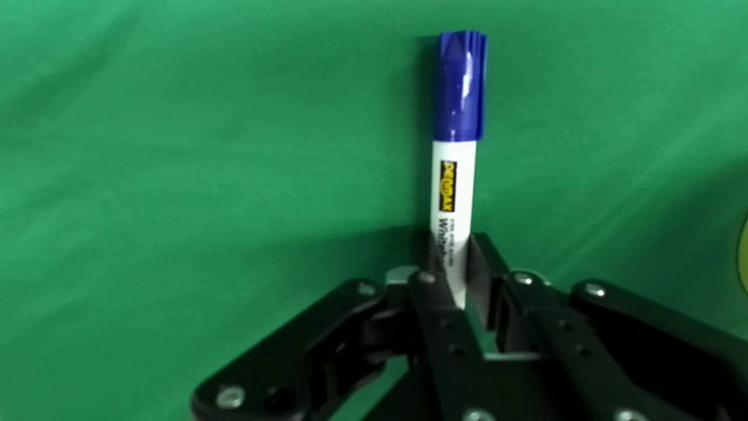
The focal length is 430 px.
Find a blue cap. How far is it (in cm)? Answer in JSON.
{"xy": [458, 127], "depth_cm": 14.8}
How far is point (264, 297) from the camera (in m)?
0.175
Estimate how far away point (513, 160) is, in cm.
16.9
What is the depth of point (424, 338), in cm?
9.5
